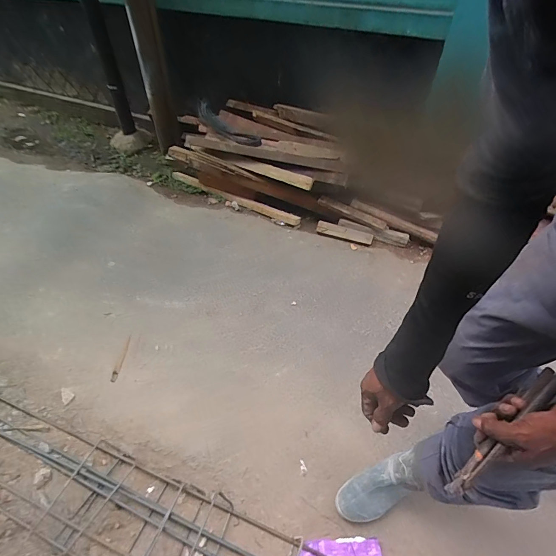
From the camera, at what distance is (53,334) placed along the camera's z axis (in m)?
1.183

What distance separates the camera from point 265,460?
0.937 m

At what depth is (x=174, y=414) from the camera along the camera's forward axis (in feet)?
3.358

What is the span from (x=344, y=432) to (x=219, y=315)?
1.952 ft

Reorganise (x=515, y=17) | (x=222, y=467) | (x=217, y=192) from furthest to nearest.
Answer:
1. (x=217, y=192)
2. (x=222, y=467)
3. (x=515, y=17)

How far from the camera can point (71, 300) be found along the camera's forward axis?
1.280 m

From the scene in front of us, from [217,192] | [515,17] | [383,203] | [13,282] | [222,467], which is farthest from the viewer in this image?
[217,192]

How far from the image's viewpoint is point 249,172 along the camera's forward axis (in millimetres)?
1634

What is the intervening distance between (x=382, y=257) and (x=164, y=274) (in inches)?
38.01

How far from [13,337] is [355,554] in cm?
126.0

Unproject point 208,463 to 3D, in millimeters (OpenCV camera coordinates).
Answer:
(-195, 517, 930)

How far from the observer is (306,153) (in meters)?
1.540

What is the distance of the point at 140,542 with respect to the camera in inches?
32.01

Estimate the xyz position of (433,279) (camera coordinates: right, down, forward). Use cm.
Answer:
(20.7, 0.1, 44.5)

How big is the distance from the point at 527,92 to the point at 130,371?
46.30 inches

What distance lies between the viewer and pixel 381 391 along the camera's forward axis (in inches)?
18.80

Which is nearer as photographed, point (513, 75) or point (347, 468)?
point (513, 75)

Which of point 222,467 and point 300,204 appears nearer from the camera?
point 222,467

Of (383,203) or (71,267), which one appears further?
(383,203)

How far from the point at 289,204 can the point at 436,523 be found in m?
1.309

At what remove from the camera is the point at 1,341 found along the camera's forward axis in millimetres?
1162

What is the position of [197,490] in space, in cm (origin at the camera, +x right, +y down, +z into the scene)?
(-21.5, 56.5, 88.5)

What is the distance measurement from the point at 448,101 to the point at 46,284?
1.760m
